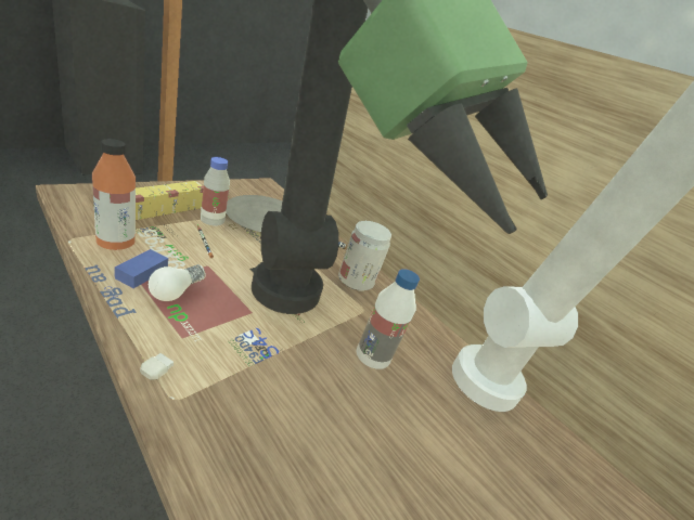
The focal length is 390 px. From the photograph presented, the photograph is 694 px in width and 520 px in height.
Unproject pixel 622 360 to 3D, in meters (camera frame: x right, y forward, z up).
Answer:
(0.498, 0.706, -0.181)

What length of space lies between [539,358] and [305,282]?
1.751 feet

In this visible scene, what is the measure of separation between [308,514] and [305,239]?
0.338 m

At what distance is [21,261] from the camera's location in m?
1.551

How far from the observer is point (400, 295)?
0.523 meters

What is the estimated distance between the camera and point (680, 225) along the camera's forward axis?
0.617 meters

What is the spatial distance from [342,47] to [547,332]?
0.445 m

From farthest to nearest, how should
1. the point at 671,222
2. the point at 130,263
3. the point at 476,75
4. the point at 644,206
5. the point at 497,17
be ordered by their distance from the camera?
the point at 671,222 > the point at 130,263 > the point at 644,206 > the point at 497,17 > the point at 476,75

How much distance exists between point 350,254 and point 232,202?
0.320 m

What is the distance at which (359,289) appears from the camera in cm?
72.6

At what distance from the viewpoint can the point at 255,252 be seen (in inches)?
29.21

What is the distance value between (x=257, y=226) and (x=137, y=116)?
190.0 centimetres

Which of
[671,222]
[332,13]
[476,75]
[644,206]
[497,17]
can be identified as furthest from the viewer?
[671,222]

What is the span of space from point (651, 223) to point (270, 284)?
0.493 m

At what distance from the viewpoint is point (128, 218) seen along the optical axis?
62.1 centimetres

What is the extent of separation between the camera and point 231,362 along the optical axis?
515 mm

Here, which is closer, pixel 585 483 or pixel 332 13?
pixel 332 13

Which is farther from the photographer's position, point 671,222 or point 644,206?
point 671,222

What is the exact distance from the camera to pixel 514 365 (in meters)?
0.554

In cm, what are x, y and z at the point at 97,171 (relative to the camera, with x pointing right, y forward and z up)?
(-36.6, 57.3, 13.0)

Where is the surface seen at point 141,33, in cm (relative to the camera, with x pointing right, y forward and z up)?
(-106.7, 203.0, 117.9)

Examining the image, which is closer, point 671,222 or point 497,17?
point 497,17

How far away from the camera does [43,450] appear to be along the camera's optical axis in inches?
40.41
